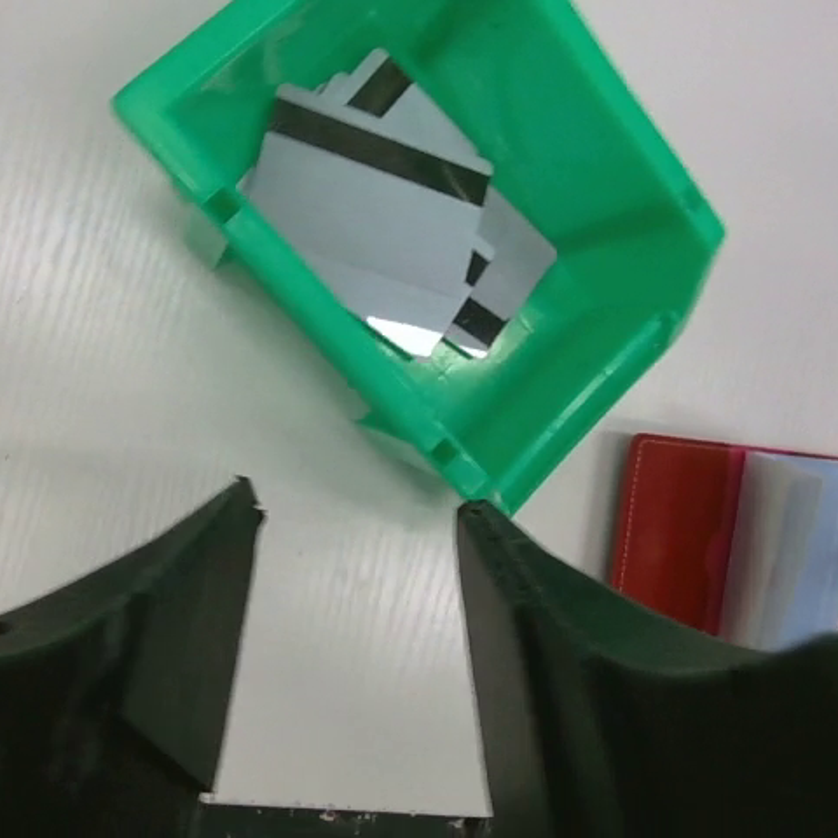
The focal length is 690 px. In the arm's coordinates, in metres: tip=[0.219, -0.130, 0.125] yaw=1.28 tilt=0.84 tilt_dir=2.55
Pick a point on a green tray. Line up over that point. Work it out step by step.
Green tray: pixel (585, 404)
Going straight down, the gripper lands at: (266, 454)
Gap right in the image ≈ 0.109 m
Gap up in the image ≈ 0.019 m
Image right, in the arm's axes = (cos(yaw), sin(yaw)) = (cos(1.28), sin(1.28)) = (0.287, 0.958)
Image up, in the arm's axes = (-sin(yaw), cos(yaw)) = (-0.958, 0.287)
Move = gap right · image right + gap up · image up = 0.109 · (0.287, 0.958) + 0.019 · (-0.958, 0.287) = (0.013, 0.110) m
Target = tip + move = (0.219, -0.130) + (0.013, 0.110) = (0.232, -0.020) m
Length of the move = √(0.013² + 0.110²) = 0.111 m
Lined up to begin with (within 0.02 m)? 0.111 ≥ 0.02, so no
